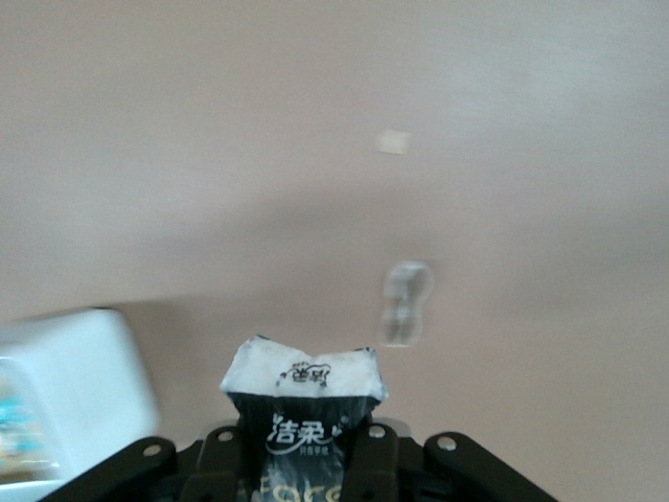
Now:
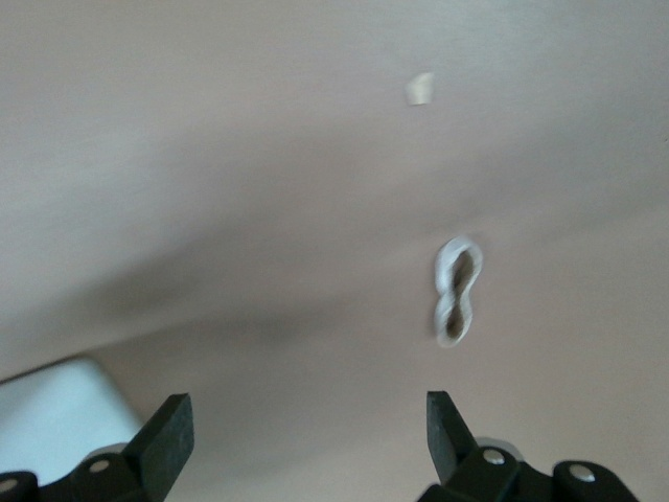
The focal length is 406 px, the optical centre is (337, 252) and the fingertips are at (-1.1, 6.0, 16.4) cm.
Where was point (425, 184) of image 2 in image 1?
[392, 214]
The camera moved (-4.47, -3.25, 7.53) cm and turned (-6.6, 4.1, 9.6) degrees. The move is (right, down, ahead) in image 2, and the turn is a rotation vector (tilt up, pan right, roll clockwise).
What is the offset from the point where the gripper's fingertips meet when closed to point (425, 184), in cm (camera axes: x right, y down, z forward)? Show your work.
Same point in image 1: (392, 214)
Lens distortion: small
Without the rotation = (392, 214) rotated by (6.6, -4.1, -9.6) degrees = (352, 160)
Disparity in x = 352 - 425 = -73 px
Pixels from centre = 352 - 337 = 15 px
Depth = (focal length * move right - pixels from centre * move ahead) / disparity = (406 * (-4.47) - 15 * 7.53) / (-73) = (-1814.82 - 112.95) / (-73) = -1927.77 / (-73) = 26.4 cm
Right of the camera = (x - centre x) * depth / focal length = (425 - 337) * 26.4 / 406 = 5.7 cm
Down from the camera = (y - centre y) * depth / focal length = (184 - 252) * 26.4 / 406 = -4.4 cm
From the fingertips = (right, down, depth) - fingertips = (5.7, -4.4, 26.4) - (-1.1, 6.0, 16.4) = (6.8, -10.4, 10.0) cm
Is that point where the fingertips would close? no
